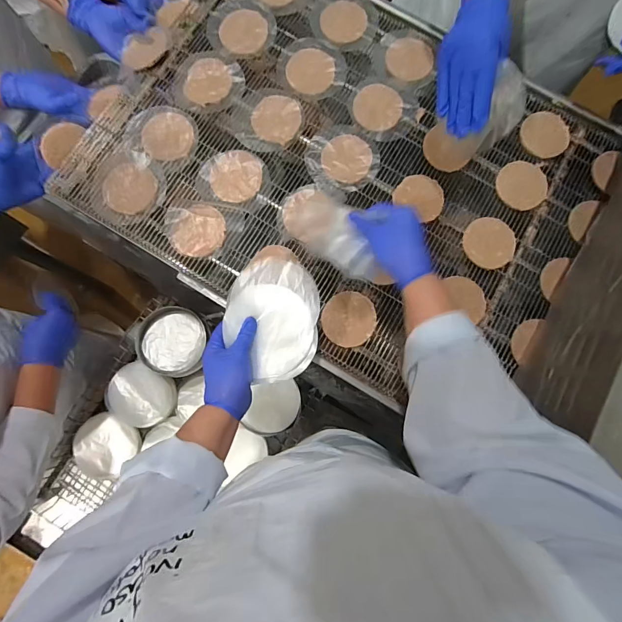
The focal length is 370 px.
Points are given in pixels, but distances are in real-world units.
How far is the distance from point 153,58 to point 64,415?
0.702m

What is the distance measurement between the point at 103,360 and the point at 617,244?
101.3 cm

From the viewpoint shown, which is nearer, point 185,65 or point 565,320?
point 565,320

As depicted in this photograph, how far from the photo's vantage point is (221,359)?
0.474 m

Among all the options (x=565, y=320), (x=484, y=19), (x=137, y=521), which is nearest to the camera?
(x=137, y=521)

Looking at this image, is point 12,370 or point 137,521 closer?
point 137,521

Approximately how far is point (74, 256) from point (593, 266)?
197.8cm

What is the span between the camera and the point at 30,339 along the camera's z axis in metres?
0.612

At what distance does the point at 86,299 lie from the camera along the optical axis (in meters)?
1.366

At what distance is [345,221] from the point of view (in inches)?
19.34

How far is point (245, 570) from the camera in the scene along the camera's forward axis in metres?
0.191

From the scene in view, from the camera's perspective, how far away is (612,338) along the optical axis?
1.373ft

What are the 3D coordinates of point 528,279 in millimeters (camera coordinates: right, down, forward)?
(355, -52, 616)

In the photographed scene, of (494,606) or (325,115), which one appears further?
(325,115)

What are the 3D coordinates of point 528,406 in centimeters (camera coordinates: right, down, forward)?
(22.5, 9.9, 39.5)

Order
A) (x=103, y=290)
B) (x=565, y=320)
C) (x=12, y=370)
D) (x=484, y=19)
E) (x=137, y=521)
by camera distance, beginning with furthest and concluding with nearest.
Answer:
(x=103, y=290)
(x=12, y=370)
(x=565, y=320)
(x=484, y=19)
(x=137, y=521)

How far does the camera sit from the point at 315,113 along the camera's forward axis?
2.075 ft

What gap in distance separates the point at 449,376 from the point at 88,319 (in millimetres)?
1375

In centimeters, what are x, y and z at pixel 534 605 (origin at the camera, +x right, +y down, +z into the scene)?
(9.9, 13.1, 17.1)

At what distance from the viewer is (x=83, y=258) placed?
1732 millimetres

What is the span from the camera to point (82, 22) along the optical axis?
0.622 meters

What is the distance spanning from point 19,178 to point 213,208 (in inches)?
13.61

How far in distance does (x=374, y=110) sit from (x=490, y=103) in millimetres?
217
